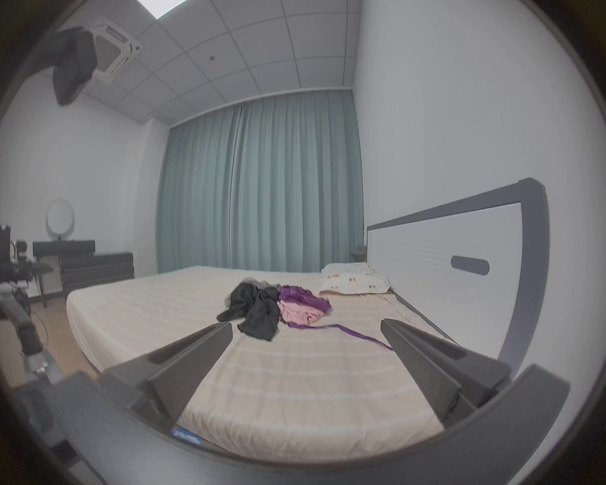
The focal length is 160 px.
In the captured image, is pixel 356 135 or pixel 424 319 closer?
pixel 424 319

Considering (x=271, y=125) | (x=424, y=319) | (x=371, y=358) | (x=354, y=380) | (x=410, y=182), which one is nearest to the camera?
(x=354, y=380)

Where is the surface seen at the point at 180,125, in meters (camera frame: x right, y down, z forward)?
(-2.286, -2.198, 2.193)

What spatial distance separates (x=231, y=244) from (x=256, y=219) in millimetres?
484

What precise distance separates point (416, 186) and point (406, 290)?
0.50 m

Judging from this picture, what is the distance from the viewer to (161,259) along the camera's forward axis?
2299 mm

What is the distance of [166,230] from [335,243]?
269.8 cm

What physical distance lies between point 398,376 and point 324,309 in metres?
0.42

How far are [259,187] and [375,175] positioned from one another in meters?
1.37

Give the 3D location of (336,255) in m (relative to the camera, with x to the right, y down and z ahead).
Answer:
(0.407, 0.150, 1.910)

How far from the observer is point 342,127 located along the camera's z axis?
5.966 feet

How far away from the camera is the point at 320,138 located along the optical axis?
186.5 centimetres

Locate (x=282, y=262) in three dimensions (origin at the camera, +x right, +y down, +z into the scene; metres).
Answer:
(-0.235, 0.239, 1.973)

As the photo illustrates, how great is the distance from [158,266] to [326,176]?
3.14 m

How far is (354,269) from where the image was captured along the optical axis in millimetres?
1229

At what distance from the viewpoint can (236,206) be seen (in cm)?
204.2

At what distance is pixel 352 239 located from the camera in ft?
6.14

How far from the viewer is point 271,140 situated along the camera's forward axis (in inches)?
76.83

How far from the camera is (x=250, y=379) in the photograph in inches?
12.51

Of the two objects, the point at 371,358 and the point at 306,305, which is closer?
the point at 371,358

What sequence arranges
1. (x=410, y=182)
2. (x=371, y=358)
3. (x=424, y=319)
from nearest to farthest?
(x=371, y=358), (x=424, y=319), (x=410, y=182)

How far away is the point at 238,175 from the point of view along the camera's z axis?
2030mm

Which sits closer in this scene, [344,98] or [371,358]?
[371,358]
